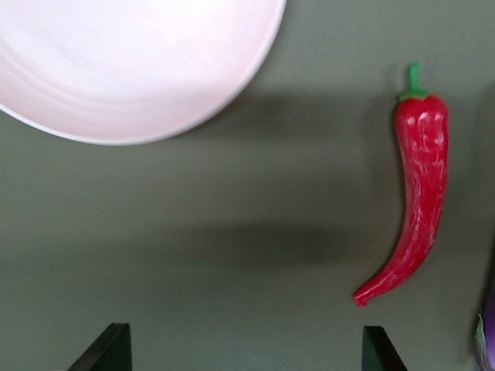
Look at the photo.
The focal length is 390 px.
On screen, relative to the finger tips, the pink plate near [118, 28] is higher.
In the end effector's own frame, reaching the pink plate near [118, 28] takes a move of 0.078 metres to the left, 0.146 metres up and 0.071 metres forward.
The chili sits 0.148 metres from the gripper's fingertips.
